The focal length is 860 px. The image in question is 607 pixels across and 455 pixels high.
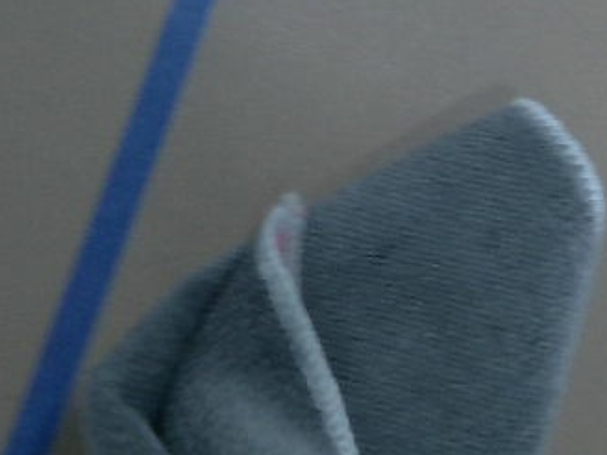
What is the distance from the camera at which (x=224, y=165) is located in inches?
8.60

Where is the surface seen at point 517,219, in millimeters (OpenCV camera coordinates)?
(55, -2, 219)

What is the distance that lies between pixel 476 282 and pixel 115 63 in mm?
106

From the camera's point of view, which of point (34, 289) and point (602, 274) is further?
point (602, 274)

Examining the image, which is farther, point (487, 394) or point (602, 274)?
point (602, 274)

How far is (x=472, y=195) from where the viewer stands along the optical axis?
0.218 meters

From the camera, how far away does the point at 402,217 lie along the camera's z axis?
215mm

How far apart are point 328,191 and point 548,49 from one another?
0.251 ft

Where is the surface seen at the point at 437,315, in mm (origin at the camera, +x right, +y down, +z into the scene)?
(33, 22, 214)

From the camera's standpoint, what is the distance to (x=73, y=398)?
0.210 m

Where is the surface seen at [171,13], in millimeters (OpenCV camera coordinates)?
(-34, -55, 216)

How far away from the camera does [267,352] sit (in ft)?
0.616

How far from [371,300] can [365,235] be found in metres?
0.016

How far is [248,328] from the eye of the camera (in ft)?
0.626

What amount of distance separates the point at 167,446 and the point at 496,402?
8.4 centimetres

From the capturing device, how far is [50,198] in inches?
8.24

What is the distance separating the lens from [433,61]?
0.232 meters

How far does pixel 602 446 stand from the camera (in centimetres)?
24.0

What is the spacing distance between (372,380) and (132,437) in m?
0.062
